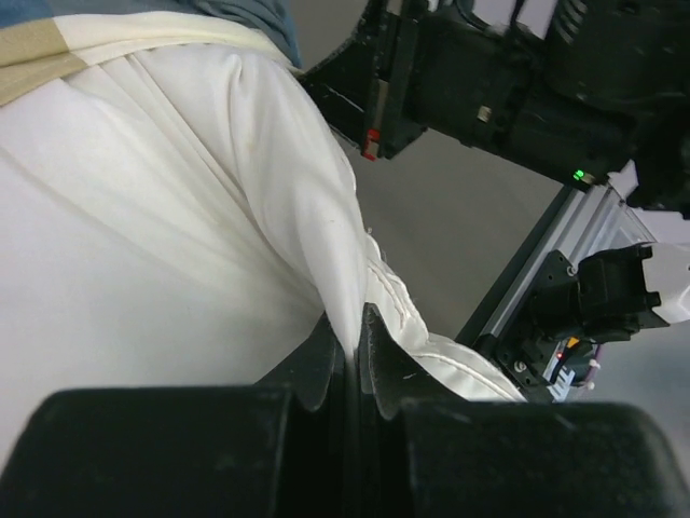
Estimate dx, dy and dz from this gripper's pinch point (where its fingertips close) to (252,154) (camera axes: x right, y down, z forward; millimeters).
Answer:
(-41, -62, 24)

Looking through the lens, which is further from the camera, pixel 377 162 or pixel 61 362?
pixel 377 162

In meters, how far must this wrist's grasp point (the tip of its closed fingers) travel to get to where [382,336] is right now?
0.04

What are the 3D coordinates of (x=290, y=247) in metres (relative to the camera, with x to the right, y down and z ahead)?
(-0.022, -0.004, 0.157)

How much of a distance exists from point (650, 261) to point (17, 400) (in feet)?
1.55

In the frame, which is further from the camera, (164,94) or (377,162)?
(377,162)

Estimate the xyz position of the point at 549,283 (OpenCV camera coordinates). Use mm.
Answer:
(259, 31, 546)

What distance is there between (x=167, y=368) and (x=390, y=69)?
18.5cm

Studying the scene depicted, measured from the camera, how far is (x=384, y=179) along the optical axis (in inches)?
19.32

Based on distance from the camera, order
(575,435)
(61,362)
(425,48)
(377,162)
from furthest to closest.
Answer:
(377,162), (425,48), (61,362), (575,435)

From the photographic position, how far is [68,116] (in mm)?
173

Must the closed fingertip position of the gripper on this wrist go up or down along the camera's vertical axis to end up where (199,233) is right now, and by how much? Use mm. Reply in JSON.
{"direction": "up", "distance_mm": 30}

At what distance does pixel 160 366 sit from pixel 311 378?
0.352ft

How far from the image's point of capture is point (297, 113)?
16.6 centimetres

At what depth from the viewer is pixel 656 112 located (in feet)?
0.59

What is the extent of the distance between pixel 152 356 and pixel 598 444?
0.17 metres

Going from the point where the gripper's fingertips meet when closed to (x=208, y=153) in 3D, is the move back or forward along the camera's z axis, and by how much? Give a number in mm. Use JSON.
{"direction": "forward", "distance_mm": 33}

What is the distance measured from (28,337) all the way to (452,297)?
40.7 centimetres

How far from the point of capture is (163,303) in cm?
17.1

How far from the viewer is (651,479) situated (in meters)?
0.03

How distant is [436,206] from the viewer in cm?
51.3

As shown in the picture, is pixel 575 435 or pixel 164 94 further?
pixel 164 94

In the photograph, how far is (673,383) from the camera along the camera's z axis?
2.031 ft

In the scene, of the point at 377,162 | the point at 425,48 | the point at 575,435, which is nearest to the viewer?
the point at 575,435

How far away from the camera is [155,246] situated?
0.573 feet

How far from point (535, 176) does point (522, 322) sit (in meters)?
0.24

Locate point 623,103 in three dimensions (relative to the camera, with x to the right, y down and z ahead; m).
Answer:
(0.113, -0.065, 0.173)
